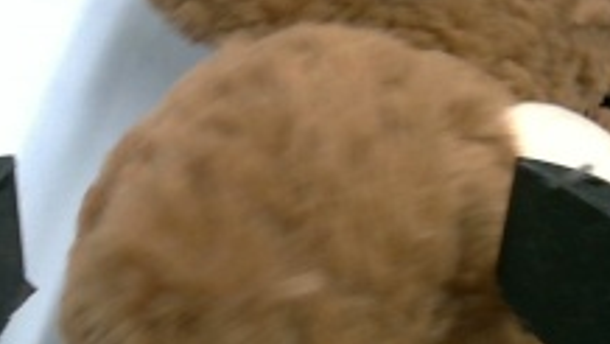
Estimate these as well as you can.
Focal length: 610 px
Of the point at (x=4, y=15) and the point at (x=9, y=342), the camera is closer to the point at (x=9, y=342).
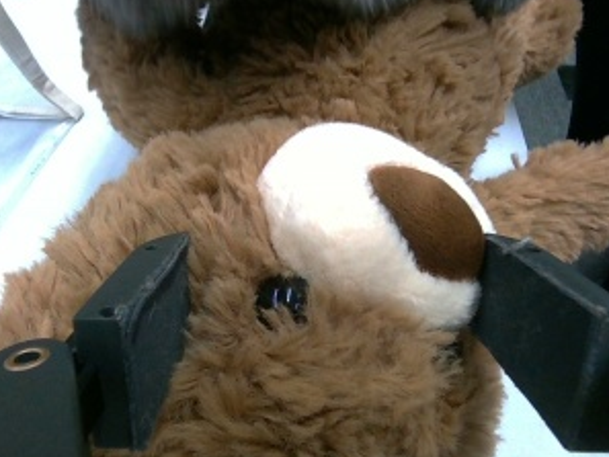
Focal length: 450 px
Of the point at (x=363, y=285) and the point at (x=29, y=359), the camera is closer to the point at (x=29, y=359).
